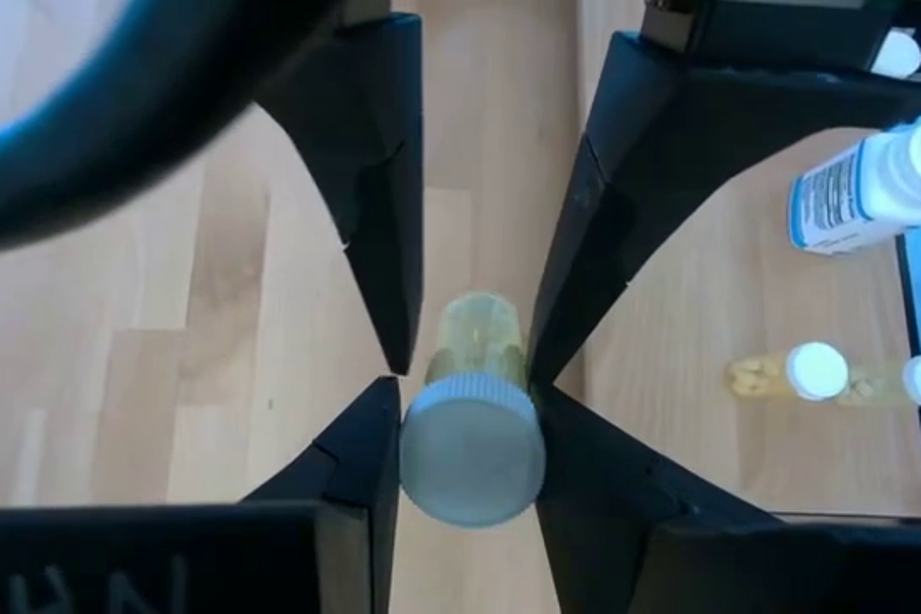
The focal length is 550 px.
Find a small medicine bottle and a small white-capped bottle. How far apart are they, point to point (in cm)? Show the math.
Small medicine bottle: at (804, 372), depth ≈ 26.0 cm
Small white-capped bottle: at (872, 195), depth ≈ 27.5 cm
Difference in the image plane ≈ 9.9 cm
Depth difference = 27.5 − 26.0 = 1.5 cm
Straight-line distance = √(difference in the image plane² + depth difference²) = √(9.9² + 1.5²) = 10.0 cm
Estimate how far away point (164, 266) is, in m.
0.351
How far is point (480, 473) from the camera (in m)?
0.090
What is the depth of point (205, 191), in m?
0.360
